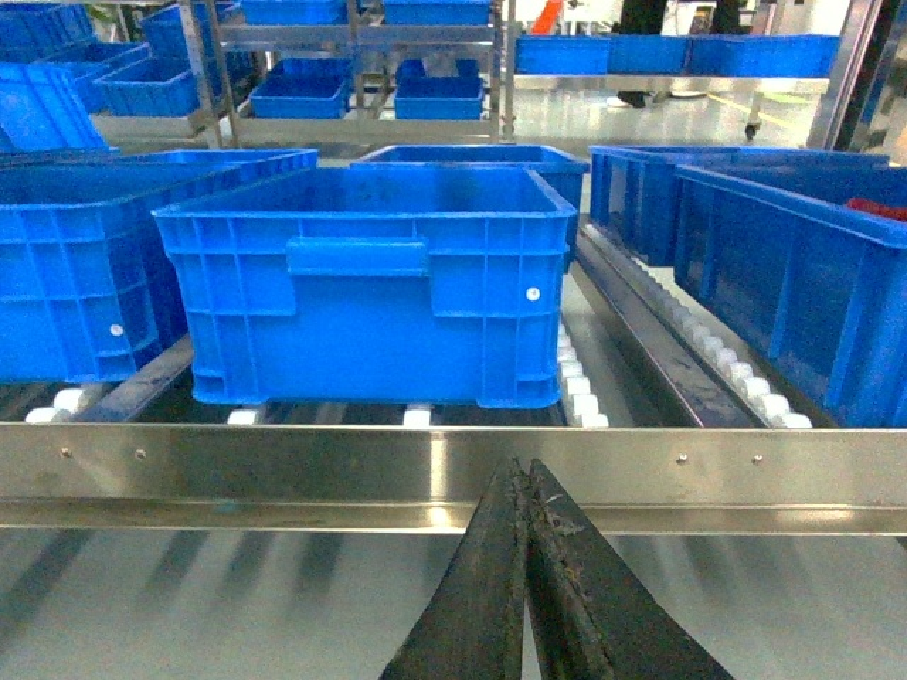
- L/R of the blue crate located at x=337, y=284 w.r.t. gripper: left
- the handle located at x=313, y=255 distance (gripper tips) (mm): 343
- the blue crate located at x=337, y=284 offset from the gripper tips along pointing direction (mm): 320
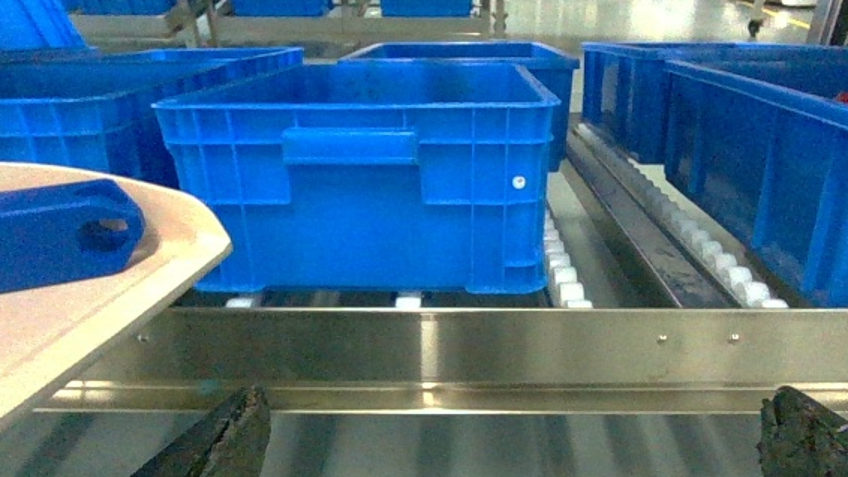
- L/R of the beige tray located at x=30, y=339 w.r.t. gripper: left
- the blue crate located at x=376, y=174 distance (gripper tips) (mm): 393
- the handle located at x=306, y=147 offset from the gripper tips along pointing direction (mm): 362
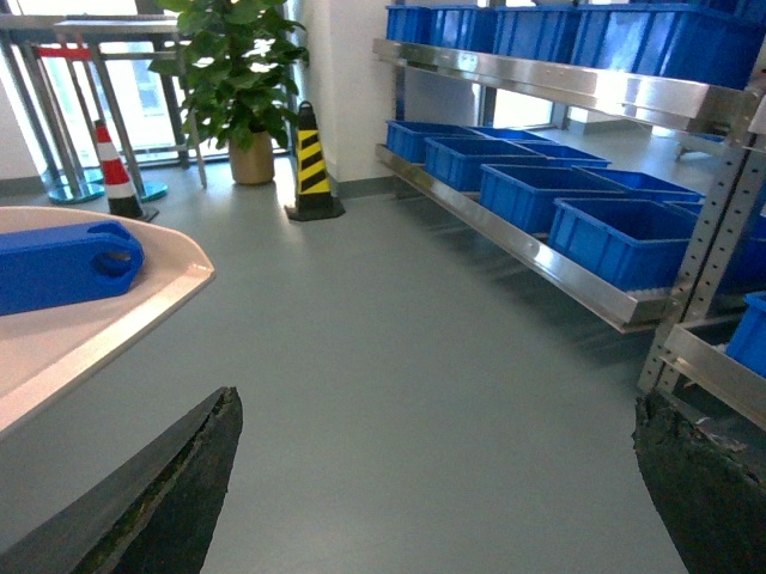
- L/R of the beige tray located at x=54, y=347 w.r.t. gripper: left
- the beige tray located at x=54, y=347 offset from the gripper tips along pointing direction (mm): 135
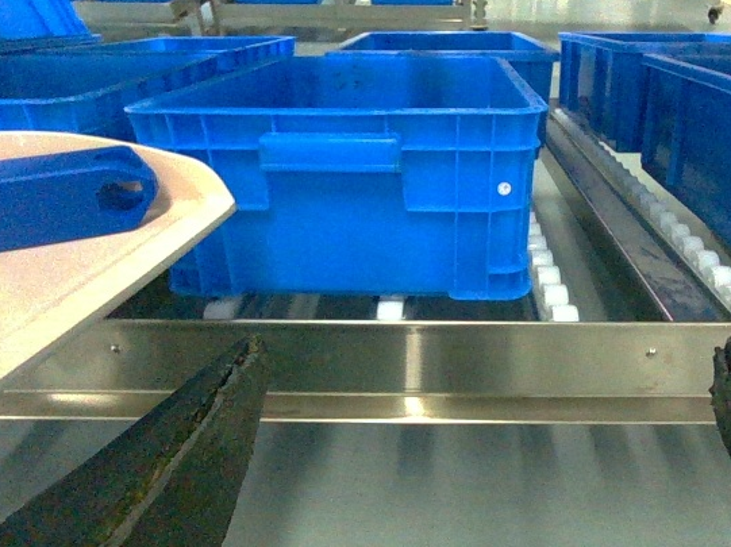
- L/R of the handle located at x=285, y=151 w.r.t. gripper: left
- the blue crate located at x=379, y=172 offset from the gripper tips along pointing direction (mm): 286
